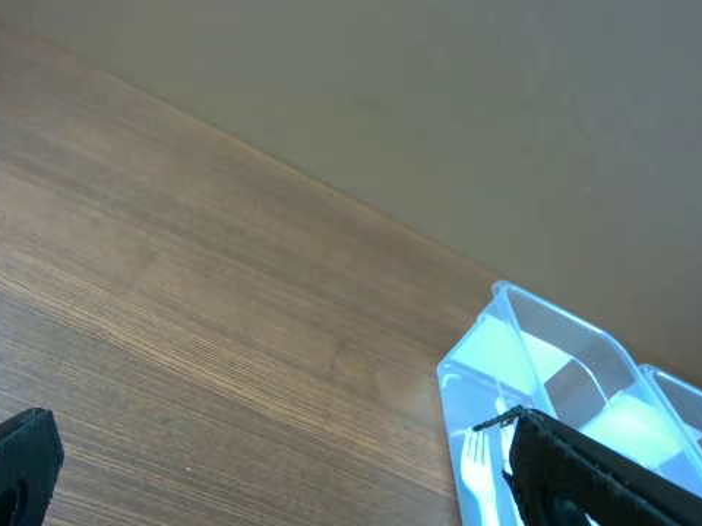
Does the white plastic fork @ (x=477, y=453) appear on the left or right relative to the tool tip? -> right
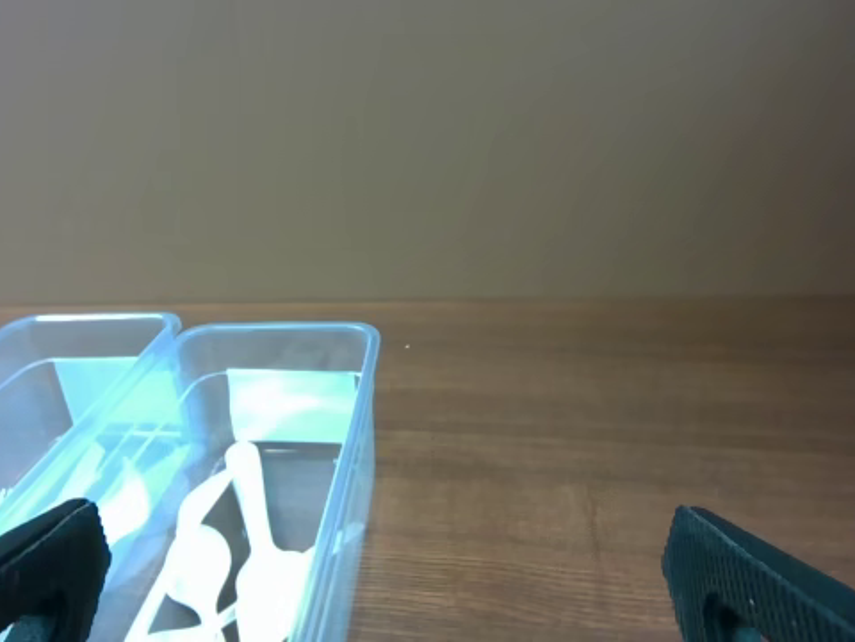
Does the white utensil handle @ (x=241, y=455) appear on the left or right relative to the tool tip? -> left
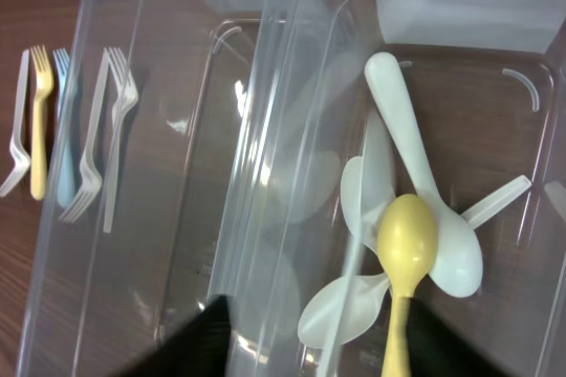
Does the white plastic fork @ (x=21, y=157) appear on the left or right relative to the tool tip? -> left
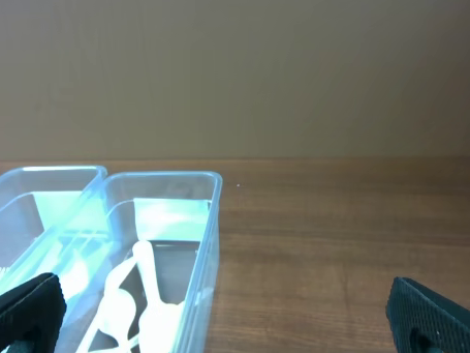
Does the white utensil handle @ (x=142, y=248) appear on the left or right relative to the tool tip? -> left
